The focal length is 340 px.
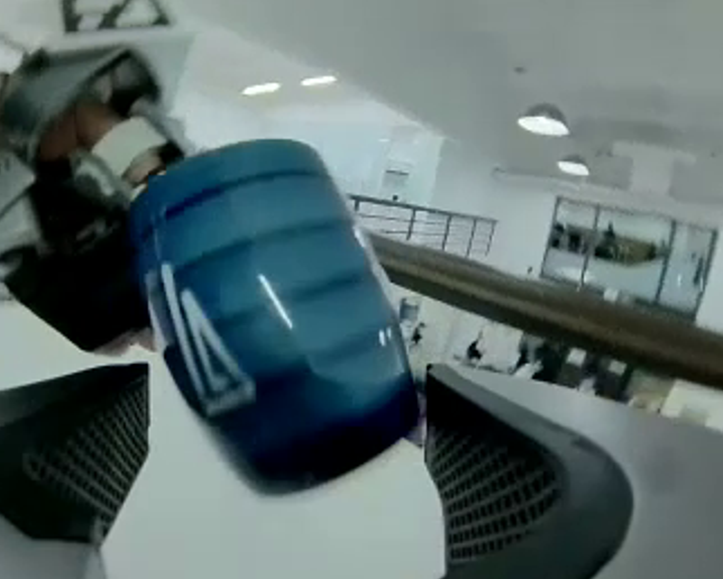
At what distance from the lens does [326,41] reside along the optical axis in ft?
8.468

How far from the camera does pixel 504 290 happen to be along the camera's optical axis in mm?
512

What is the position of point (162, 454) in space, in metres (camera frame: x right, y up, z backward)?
(-0.232, -0.217, -0.372)

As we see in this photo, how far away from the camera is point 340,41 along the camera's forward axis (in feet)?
8.670

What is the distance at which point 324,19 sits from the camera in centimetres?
236.7

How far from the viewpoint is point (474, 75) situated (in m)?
3.695

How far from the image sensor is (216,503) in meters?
0.338

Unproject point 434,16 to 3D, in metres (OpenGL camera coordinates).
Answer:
(0.859, 2.629, -2.714)

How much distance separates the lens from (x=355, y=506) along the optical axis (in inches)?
15.29

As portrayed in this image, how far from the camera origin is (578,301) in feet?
1.487

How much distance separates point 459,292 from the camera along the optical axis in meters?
0.553
